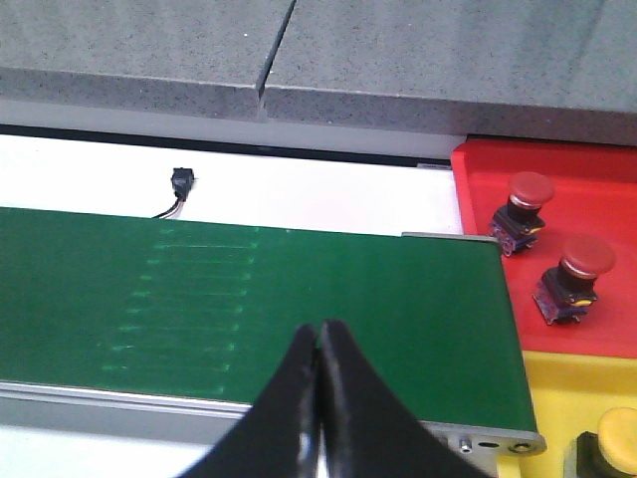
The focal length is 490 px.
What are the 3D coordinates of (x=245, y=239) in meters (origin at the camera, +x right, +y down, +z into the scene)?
(-0.055, 0.009, 0.387)

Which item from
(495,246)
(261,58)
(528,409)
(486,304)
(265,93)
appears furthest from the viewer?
(261,58)

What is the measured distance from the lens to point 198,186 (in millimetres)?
533

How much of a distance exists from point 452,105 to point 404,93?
0.049 m

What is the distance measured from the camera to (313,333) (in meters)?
0.106

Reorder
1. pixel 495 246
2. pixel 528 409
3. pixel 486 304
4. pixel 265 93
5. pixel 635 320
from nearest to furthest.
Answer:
pixel 528 409 → pixel 486 304 → pixel 495 246 → pixel 635 320 → pixel 265 93

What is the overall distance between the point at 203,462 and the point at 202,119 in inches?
20.53

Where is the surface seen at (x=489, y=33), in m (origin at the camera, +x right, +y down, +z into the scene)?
(0.206, -0.230, 0.585)

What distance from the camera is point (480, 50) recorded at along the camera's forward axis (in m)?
0.555

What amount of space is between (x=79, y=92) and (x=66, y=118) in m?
0.063

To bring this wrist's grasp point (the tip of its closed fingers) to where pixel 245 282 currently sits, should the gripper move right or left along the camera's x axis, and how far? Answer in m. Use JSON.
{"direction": "left", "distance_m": 0.054}

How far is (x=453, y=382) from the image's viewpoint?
30.9 cm

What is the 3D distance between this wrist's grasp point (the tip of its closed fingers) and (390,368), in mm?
212

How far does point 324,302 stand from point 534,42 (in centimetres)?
42.5

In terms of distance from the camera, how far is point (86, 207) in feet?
1.677

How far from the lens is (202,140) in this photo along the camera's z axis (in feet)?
1.897

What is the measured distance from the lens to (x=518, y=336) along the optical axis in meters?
0.335

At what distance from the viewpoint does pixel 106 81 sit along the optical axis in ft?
1.684

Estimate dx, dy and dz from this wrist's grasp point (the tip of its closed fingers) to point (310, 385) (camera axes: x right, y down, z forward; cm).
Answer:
(-0.4, -0.5, -3.2)

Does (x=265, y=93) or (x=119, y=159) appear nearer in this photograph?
(x=265, y=93)

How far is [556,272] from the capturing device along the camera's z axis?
399mm

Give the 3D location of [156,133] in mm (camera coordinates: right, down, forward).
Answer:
(-186, -110, 578)

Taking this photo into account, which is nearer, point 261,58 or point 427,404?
point 427,404

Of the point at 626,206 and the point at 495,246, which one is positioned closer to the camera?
the point at 495,246

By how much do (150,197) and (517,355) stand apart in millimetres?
383

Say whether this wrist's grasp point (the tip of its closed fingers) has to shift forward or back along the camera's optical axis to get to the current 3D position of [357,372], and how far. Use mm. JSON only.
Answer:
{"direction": "back", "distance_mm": 29}
